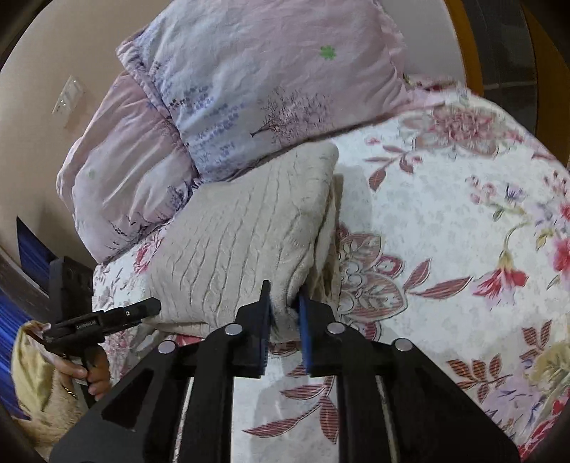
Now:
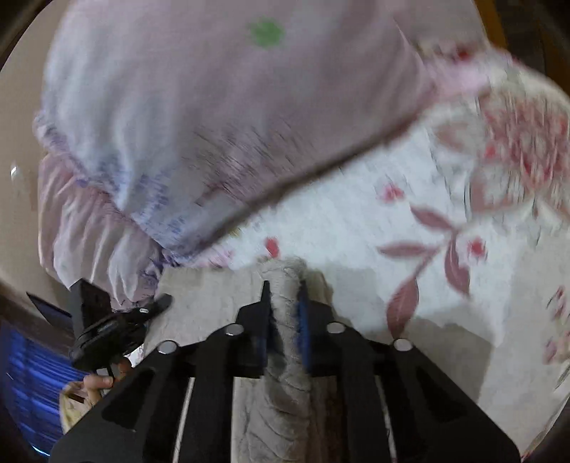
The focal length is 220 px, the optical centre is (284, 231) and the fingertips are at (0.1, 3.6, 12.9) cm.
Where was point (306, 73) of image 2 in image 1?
[340, 77]
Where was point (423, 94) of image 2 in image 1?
[399, 104]
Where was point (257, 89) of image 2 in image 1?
[315, 78]
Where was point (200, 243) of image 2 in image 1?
[236, 170]
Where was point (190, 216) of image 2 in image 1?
[241, 143]
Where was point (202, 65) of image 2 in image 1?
[293, 57]
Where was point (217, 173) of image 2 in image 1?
[274, 117]
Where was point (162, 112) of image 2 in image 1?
[261, 71]
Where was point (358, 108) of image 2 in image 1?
[361, 101]
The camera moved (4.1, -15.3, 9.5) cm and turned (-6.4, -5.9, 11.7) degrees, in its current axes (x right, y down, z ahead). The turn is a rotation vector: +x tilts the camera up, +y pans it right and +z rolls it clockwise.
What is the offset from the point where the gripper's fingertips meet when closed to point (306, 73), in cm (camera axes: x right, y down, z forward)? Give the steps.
Match in image 1: (340, 77)
Lens distortion: too large to triangulate
Depth by eye ≈ 12.2 cm
Right of the camera ≈ 1.6 cm
Down from the camera ≈ -10.8 cm
From the fingertips = (right, down, depth) - fingertips = (1.6, -10.8, 12.2) - (0.1, 3.6, 12.9) = (1.5, -14.4, -0.7) cm
Between the fingers? no
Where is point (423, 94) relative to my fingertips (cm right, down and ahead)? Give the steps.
Match in image 1: (399, 104)
Lens distortion: too large to triangulate
Depth by eye ≈ 14.6 cm
Right of the camera ≈ 13.1 cm
Down from the camera ≈ -12.9 cm
From the fingertips = (right, down, depth) - fingertips = (13.1, -12.9, 14.6) - (0.1, 3.6, 12.9) = (13.0, -16.5, 1.7) cm
Between the fingers? no
